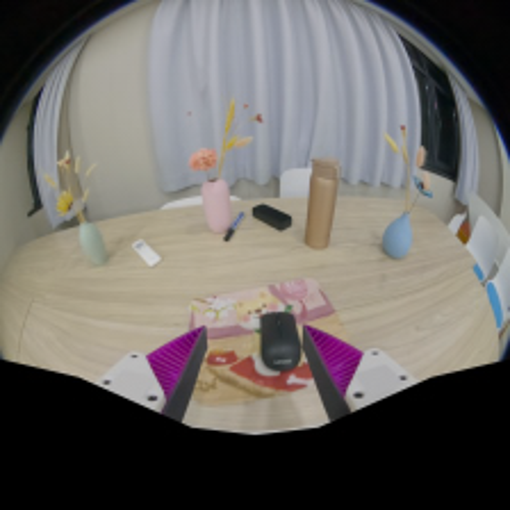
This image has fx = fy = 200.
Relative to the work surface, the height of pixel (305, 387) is 0 in.
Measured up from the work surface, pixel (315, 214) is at 4 in.
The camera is 12 in above the work surface.
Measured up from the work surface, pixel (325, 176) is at 7 in.
